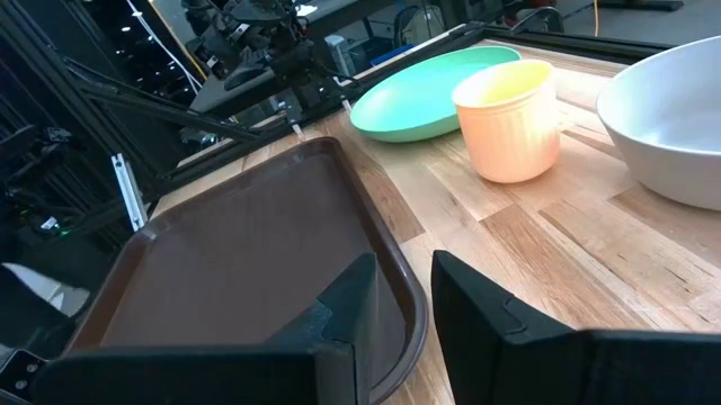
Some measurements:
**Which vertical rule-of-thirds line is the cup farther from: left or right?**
Left.

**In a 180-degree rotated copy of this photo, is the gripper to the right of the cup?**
Yes.

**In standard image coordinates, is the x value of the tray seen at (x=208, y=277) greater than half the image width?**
No.

